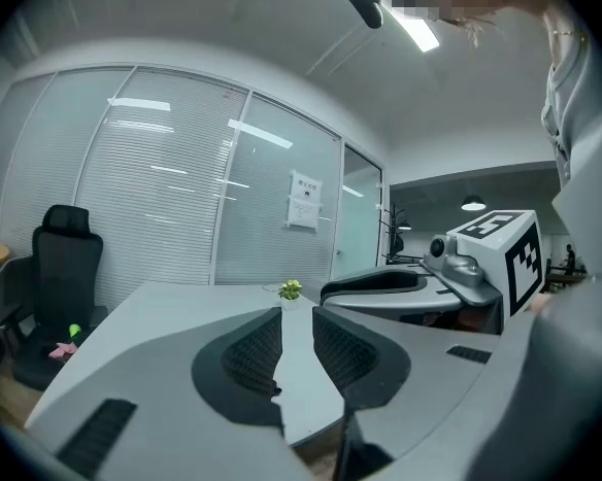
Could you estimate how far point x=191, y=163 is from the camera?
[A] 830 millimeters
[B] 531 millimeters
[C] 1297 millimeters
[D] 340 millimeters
[A]
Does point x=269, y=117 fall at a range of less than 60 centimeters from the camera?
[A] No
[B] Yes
[A]
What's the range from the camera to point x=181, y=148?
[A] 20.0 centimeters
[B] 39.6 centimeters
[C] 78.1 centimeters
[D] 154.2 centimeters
[C]
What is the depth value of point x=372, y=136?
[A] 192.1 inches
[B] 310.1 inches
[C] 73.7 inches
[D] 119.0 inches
[C]
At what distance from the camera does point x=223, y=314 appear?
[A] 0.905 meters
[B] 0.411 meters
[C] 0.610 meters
[C]
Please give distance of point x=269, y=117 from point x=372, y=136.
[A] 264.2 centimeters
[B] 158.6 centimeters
[B]
